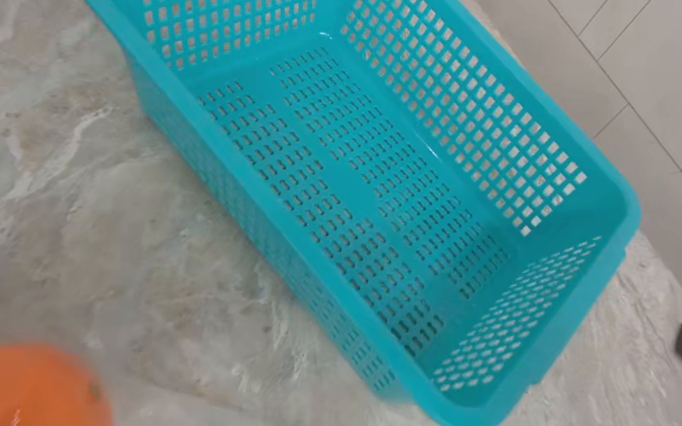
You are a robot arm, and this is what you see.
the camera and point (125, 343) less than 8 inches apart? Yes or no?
No
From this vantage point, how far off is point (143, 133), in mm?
416 millimetres
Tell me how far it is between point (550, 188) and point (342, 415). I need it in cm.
23.5 centimetres
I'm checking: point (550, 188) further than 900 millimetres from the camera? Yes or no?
No
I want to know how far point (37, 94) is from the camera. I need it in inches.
16.0 inches
